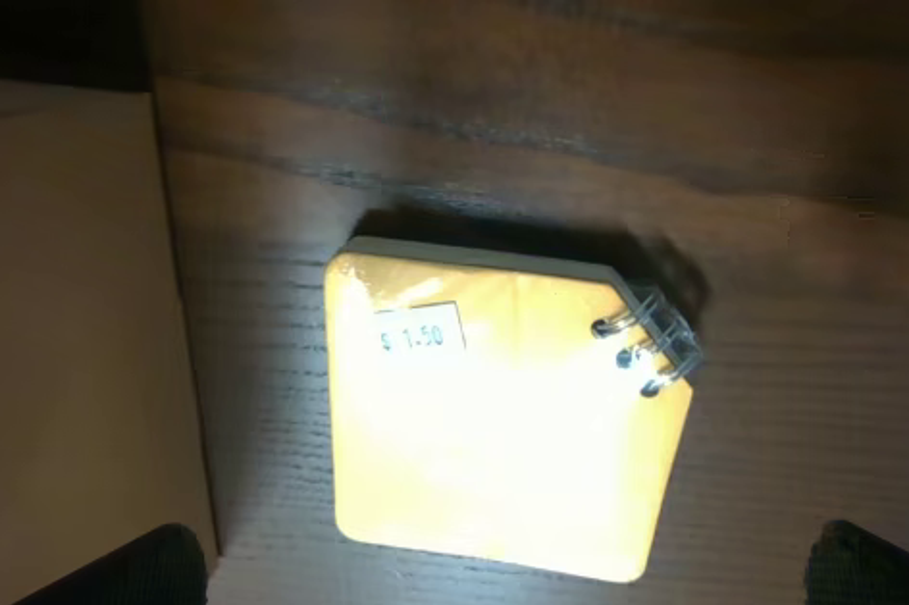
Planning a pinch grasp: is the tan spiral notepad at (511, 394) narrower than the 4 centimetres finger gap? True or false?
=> false
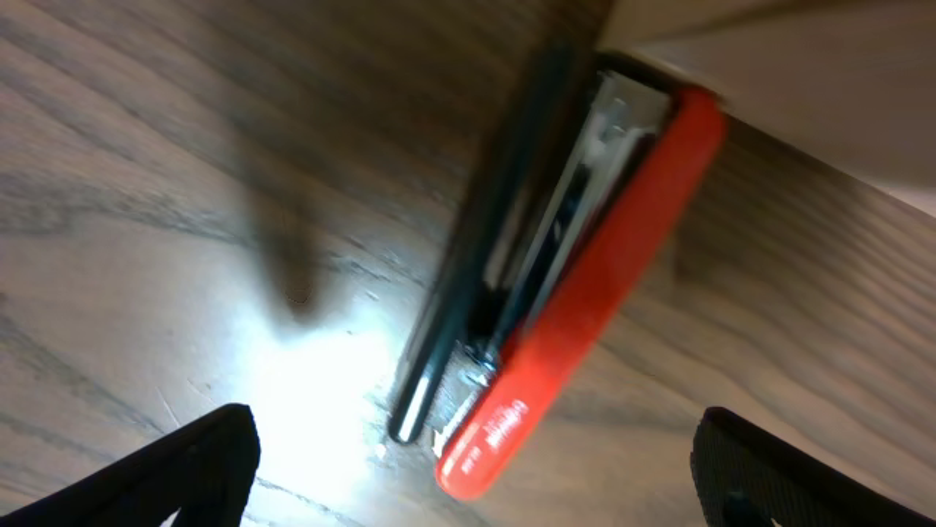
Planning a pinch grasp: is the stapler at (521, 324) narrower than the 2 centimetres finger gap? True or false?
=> false
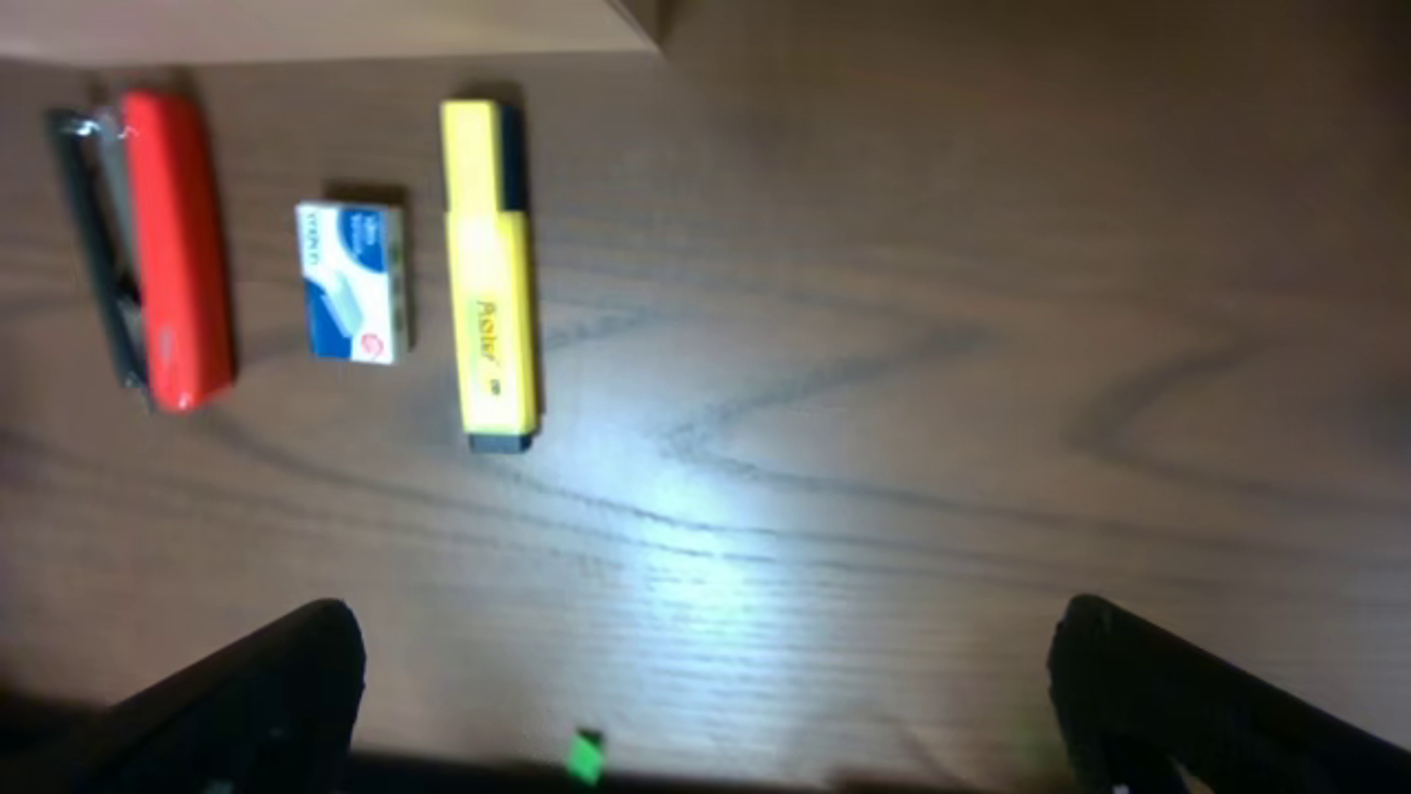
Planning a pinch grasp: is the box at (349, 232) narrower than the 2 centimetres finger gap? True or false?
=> false
